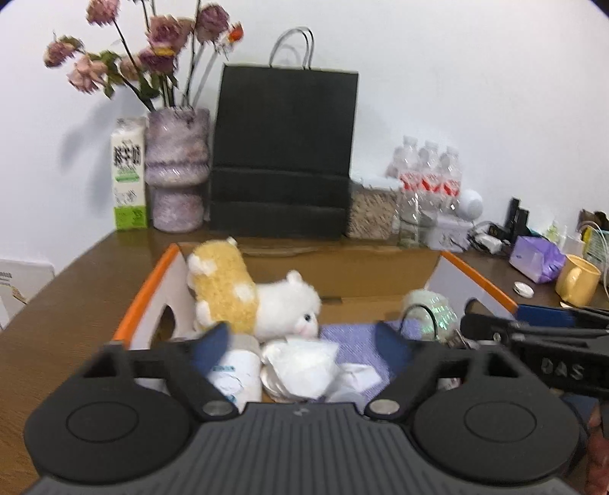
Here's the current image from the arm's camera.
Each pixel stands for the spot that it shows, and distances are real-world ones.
The estimated distance from the point at (321,132) to the point at (332,73) is 116 mm.
Of the point at (332,73) and the point at (154,302), the lower depth value goes to the point at (154,302).
The estimated distance from the point at (186,321) to the point at (236,345) is 88 mm.
Seen from the camera, the point at (186,321) lies at a depth of 250 mm.
From where the picture was taken, the point at (289,62) is about 510 mm away.
The actual distance between the point at (289,62) and the point at (205,118) is close to 225 mm.
The camera sees the point at (236,345) at a depth of 190 mm.
